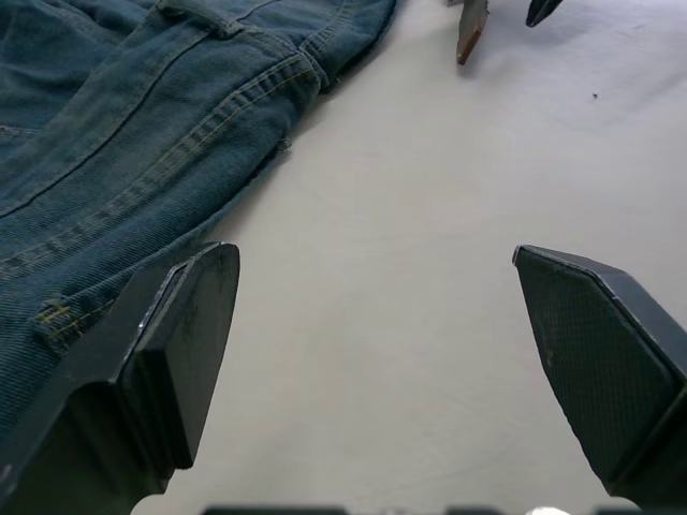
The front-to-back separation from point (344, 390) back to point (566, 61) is 127 millimetres.
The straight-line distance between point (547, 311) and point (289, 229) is 137 millimetres.
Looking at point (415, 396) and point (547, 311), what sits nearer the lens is point (547, 311).
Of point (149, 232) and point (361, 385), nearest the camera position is point (361, 385).
